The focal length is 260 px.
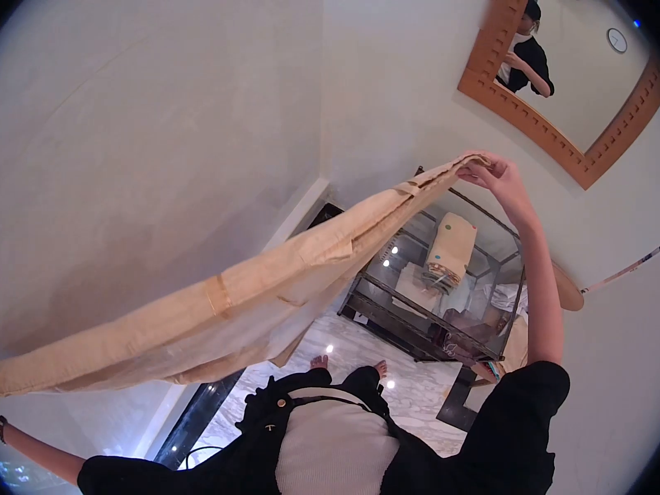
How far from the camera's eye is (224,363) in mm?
761

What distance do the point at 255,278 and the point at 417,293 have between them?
2.990 feet

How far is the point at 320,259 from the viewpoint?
325mm

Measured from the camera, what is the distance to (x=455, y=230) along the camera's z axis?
0.932 metres

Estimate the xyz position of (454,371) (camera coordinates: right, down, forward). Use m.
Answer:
(0.824, 0.802, 1.376)

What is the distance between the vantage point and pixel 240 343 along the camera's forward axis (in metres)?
0.596

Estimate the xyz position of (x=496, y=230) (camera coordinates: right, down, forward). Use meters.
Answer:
(0.822, -0.085, 1.054)

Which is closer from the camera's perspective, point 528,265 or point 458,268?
point 528,265

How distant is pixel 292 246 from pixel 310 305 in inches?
16.91

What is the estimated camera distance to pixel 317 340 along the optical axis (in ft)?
4.743

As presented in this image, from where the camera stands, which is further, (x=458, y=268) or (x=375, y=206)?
(x=458, y=268)

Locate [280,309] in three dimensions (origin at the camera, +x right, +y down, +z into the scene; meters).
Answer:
(-0.110, 0.137, 0.547)

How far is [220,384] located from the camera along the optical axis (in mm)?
1280

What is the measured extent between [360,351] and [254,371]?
0.641 m

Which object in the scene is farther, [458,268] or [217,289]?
[458,268]

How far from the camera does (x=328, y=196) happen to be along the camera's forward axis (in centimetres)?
156.1

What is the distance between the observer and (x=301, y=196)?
56.44 inches

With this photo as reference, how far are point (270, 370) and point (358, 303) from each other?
68.0 cm

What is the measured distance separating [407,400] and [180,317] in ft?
4.834

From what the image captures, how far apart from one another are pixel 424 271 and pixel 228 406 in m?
1.340

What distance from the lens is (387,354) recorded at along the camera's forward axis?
139.9 centimetres
